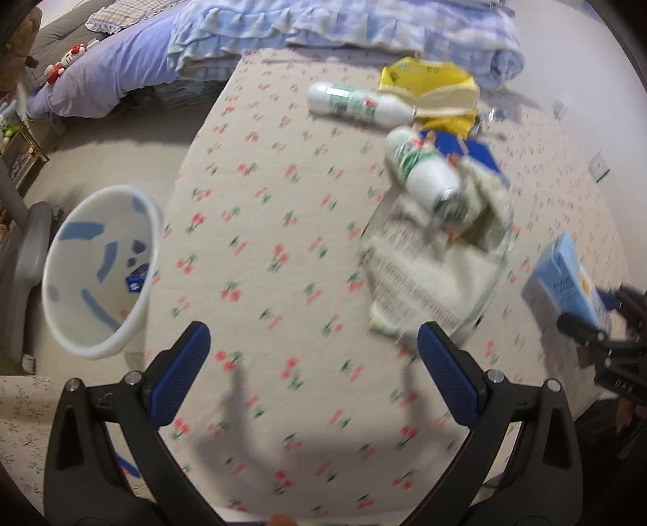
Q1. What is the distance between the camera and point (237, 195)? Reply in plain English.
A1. Maybe 8 inches.

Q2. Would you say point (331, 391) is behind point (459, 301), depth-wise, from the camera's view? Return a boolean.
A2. true

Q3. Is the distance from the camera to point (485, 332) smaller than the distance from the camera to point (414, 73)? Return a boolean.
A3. true

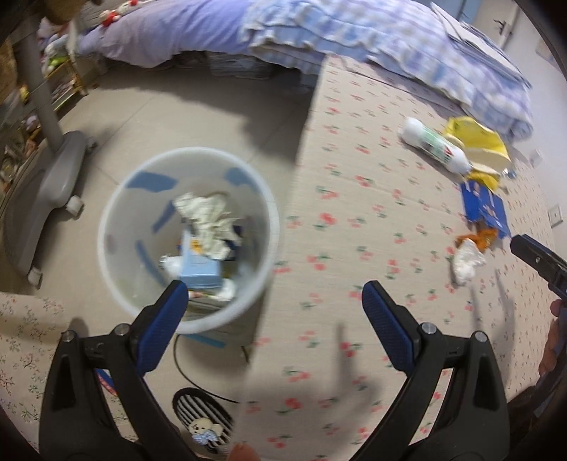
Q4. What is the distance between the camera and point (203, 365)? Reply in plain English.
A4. Maybe 15 inches.

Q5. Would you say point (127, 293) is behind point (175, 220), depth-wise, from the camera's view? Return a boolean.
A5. false

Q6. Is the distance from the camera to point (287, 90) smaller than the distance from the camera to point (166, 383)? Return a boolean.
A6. false

